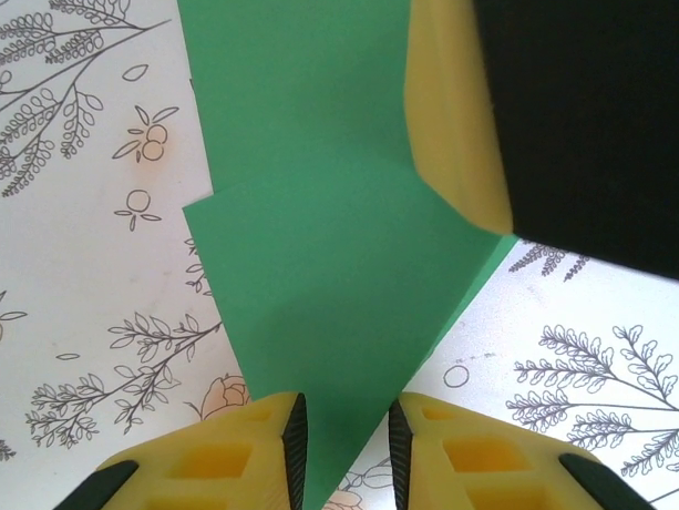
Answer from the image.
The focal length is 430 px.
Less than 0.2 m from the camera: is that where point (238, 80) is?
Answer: yes
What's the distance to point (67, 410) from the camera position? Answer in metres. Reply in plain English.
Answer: About 0.110 m.
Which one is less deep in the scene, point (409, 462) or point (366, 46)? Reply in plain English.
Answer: It's point (409, 462).
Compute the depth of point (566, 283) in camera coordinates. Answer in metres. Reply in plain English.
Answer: About 0.106 m.
